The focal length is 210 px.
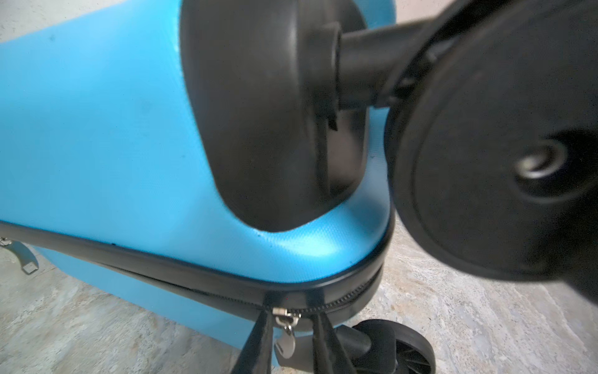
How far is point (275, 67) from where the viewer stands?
0.06 m

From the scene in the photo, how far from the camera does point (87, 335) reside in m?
0.21

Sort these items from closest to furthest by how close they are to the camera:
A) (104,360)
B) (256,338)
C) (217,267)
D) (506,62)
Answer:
(506,62), (256,338), (217,267), (104,360)

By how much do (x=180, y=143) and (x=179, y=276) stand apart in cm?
6.2

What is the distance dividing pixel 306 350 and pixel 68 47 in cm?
16.6

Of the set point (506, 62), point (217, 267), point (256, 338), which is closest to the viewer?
point (506, 62)

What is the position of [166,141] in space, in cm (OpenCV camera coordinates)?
(-4.1, -1.8, 7.0)

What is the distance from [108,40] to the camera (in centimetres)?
6.8

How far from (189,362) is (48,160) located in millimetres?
183

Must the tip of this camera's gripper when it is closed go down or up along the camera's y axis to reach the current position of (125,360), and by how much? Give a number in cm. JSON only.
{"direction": "down", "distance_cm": 8.9}

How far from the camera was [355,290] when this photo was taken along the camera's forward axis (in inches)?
3.87

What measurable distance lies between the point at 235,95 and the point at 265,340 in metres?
0.07

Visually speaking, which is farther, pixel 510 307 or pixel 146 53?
pixel 510 307

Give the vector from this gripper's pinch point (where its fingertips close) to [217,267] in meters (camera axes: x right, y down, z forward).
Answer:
(-0.032, -0.022, 0.002)

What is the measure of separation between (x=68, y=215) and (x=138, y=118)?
8.8 cm

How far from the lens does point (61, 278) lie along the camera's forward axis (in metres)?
0.26

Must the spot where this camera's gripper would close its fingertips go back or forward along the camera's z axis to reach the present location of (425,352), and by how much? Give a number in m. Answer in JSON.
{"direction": "forward", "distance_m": 0.056}

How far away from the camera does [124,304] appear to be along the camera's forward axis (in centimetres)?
23.5

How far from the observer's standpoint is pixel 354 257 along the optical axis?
0.305ft

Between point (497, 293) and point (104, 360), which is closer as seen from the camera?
point (104, 360)

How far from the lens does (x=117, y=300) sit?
23.8 cm

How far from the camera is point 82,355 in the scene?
0.20 meters

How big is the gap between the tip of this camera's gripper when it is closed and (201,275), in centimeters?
4.3

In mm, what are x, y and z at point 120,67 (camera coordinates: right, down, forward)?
(-54, -40, 68)

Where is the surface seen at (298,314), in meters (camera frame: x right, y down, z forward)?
(0.004, 0.049, 0.095)

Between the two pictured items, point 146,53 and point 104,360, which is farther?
point 104,360

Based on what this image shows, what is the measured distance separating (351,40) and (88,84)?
0.09 m
